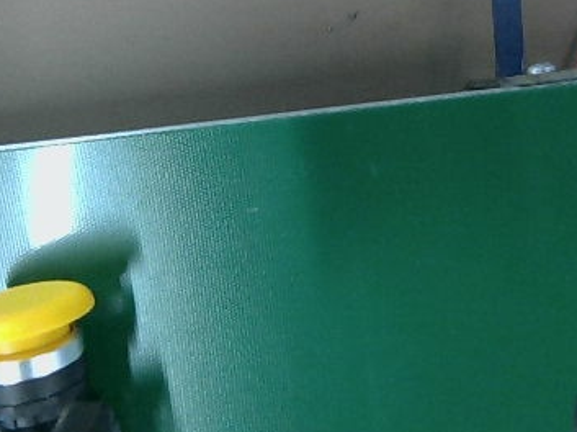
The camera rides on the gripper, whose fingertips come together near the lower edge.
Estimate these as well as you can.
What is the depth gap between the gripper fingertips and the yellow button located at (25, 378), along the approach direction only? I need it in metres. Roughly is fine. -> Around 0.05 metres forward.
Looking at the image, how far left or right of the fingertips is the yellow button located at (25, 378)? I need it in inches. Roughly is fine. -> Maybe 3 inches left.
